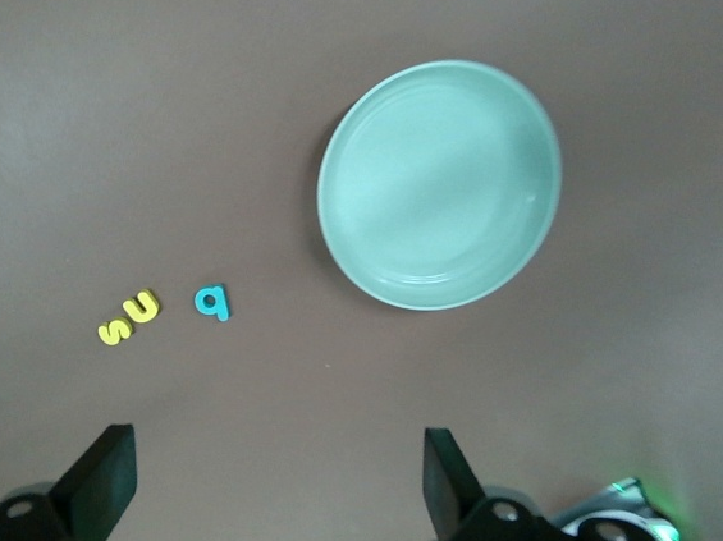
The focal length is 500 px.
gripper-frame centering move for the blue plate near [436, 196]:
right 11.3 centimetres; up 8.3 centimetres
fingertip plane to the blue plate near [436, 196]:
25.7 centimetres
